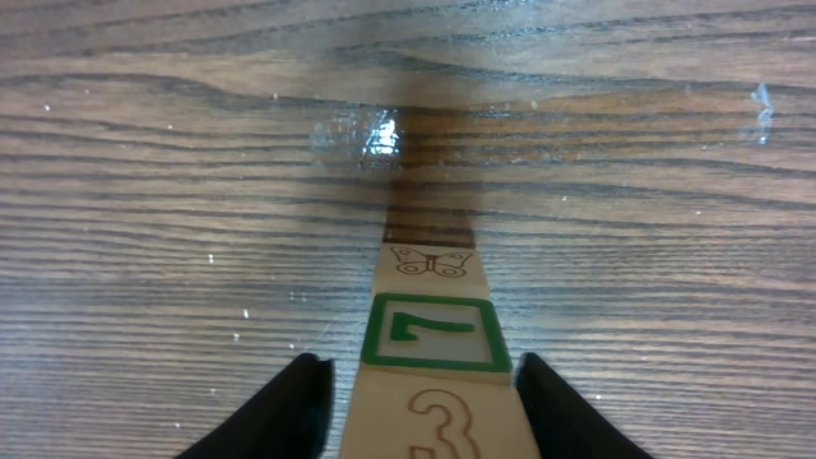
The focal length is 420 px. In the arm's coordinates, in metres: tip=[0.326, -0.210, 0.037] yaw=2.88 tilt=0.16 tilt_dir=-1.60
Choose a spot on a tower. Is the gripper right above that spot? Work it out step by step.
Tower: at (434, 334)
Where the gripper would land: (411, 290)
Offset right in the picture ≈ 0.007 m
Offset up in the picture ≈ 0.013 m (measured parallel to the ground, though from here the point appears below the landing spot)
Picture right, in the arm's axes = (cos(yaw), sin(yaw)) = (cos(2.88), sin(2.88)) = (-0.966, 0.259)
Picture up, in the arm's axes = (-sin(yaw), cos(yaw)) = (-0.259, -0.966)
Move = offset right × picture right + offset up × picture up = 0.007 × (-0.966, 0.259) + 0.013 × (-0.259, -0.966) = (-0.010, -0.011) m
Goal = tip + move = (0.326, -0.210) + (-0.010, -0.011) = (0.316, -0.221) m
Distance to move = √((-0.010)² + (-0.011)²) = 0.015 m
Lined up (within 0.02 m)? 0.015 < 0.02, so yes
